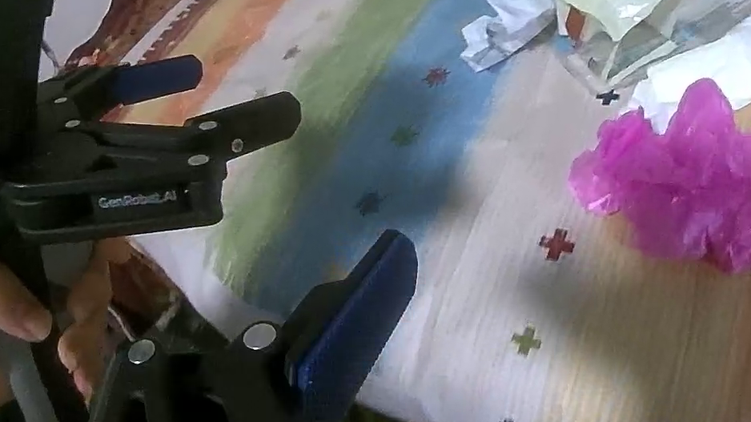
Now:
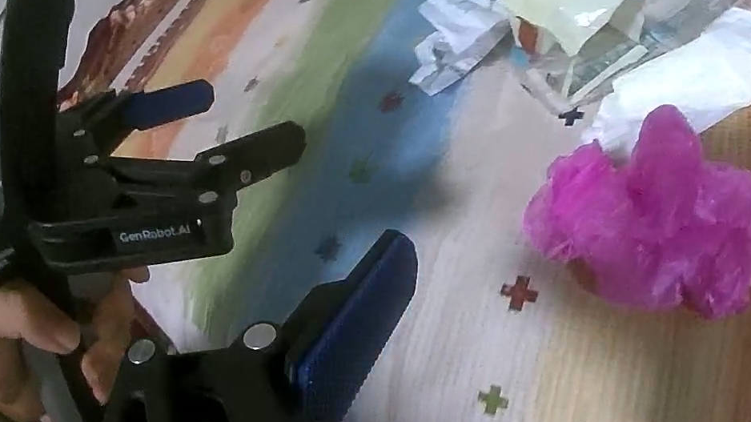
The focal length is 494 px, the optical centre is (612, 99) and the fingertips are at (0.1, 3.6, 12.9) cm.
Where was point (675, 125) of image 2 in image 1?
[712, 94]
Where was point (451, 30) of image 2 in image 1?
[507, 12]
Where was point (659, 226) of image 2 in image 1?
[695, 176]
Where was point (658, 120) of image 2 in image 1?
[697, 90]
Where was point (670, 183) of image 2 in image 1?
[707, 140]
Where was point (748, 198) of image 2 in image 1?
out of view
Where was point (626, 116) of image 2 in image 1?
[657, 100]
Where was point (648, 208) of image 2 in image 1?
[686, 162]
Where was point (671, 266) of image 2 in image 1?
[700, 216]
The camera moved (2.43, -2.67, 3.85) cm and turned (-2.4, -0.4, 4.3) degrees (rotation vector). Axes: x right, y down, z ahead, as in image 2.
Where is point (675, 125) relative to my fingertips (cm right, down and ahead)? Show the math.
Same point in image 1: (712, 94)
Lens distortion: small
Without the rotation = (712, 94) rotated by (2.4, 0.4, -4.3) degrees = (714, 66)
Shift in y = 66 - 125 = -59 px
Pixels from centre = 66 - 99 = -33 px
Depth = (focal length · move down - pixels from centre · move ahead) / shift = (494 · (-2.67) - (-33) · 3.85) / (-59) = (-1318.98 - (-127.05)) / (-59) = -1191.93 / (-59) = 20.2 cm
Right of the camera = (x - centre x) · depth / focal length = (675 - 612) · 20.2 / 494 = 2.6 cm
Down from the camera = (y - centre y) · depth / focal length = (125 - 99) · 20.2 / 494 = 1.1 cm
Offset = (right, down, depth) - fingertips = (2.6, 1.1, 20.2) - (0.1, 3.6, 12.9) = (2.5, -2.5, 7.3) cm
Between the fingers? no
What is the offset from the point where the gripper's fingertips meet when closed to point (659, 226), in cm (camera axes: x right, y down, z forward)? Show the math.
Same point in image 1: (695, 176)
Lens distortion: small
Without the rotation = (695, 176) rotated by (2.4, 0.4, -4.3) degrees = (703, 149)
Shift in y = 149 - 226 = -77 px
Pixels from centre = 149 - 99 = 50 px
Depth = (focal length · move down - pixels from centre · move ahead) / shift = (494 · (-2.67) - 50 · 3.85) / (-77) = (-1318.98 - 192.5) / (-77) = -1511.48 / (-77) = 19.6 cm
Right of the camera ≈ 1.9 cm
Down from the camera ≈ 5.2 cm
Offset = (right, down, depth) - fingertips = (1.9, 5.2, 19.6) - (0.1, 3.6, 12.9) = (1.8, 1.6, 6.7) cm
Between the fingers? no
